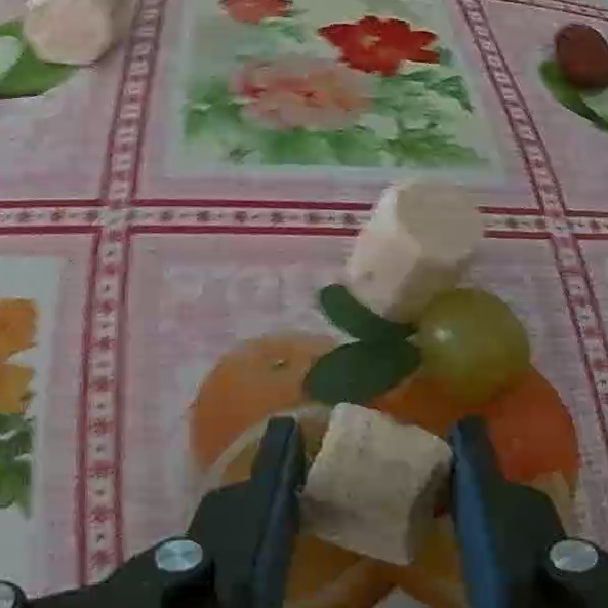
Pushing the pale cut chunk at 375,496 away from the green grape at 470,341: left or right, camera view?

left

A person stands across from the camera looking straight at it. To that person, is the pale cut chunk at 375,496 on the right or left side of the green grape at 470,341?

right

